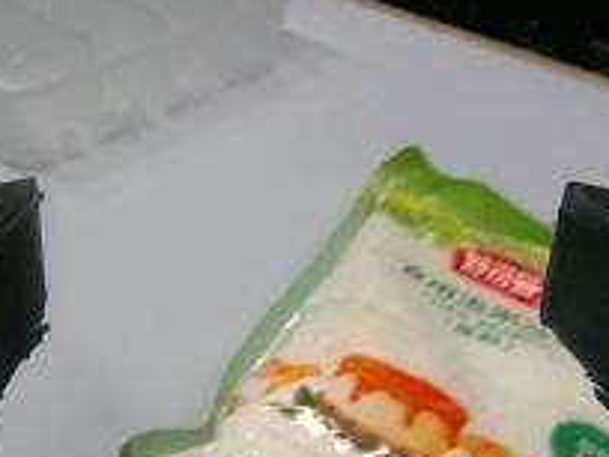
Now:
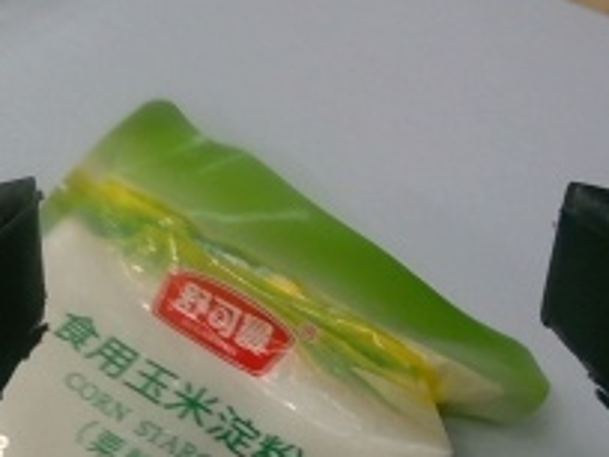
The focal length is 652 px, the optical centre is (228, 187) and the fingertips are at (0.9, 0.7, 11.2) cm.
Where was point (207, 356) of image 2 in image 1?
[497, 295]
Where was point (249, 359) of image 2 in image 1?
[524, 298]
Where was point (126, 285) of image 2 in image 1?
[429, 252]
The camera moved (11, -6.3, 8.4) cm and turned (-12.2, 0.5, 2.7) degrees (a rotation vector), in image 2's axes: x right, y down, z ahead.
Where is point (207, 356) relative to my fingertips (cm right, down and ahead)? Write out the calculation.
Same point in image 1: (497, 295)
Lens distortion: small
Corrected for the turn = (497, 295) rotated by (12.2, -0.5, -2.7) degrees = (489, 143)
Shift in x = 489 - 207 = 282 px
Pixels from centre = 489 - 228 = 261 px
Depth = (focal length × move right - pixels from centre × move ahead) / shift = (652 × 11 - 261 × 8.4) / 282 = (7172 - 2192.4) / 282 = 4979.6 / 282 = 17.7 cm
Right of the camera = (x - centre x) × depth / focal length = (207 - 228) × 17.7 / 652 = -0.6 cm
Down from the camera = (y - centre y) × depth / focal length = (356 - 187) × 17.7 / 652 = 4.6 cm
Offset = (right, down, depth) - fingertips = (-0.6, 4.6, 17.7) - (0.9, 0.7, 11.2) = (-1.5, 3.9, 6.5) cm
Between the fingers? no
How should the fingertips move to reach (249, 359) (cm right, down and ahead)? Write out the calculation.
Same point in image 1: (524, 298)
Lens distortion: small
Corrected for the turn = (524, 298) rotated by (12.2, -0.5, -2.7) degrees = (516, 144)
Shift in x = 516 - 249 = 267 px
Pixels from centre = 516 - 228 = 288 px
Depth = (focal length × move right - pixels from centre × move ahead) / shift = (652 × 11 - 288 × 8.4) / 267 = (7172 - 2419.2) / 267 = 4752.8 / 267 = 17.8 cm
Right of the camera = (x - centre x) × depth / focal length = (249 - 228) × 17.8 / 652 = 0.6 cm
Down from the camera = (y - centre y) × depth / focal length = (359 - 187) × 17.8 / 652 = 4.7 cm
Offset = (right, down, depth) - fingertips = (0.6, 4.7, 17.8) - (0.9, 0.7, 11.2) = (-0.3, 4.0, 6.6) cm
Between the fingers? no
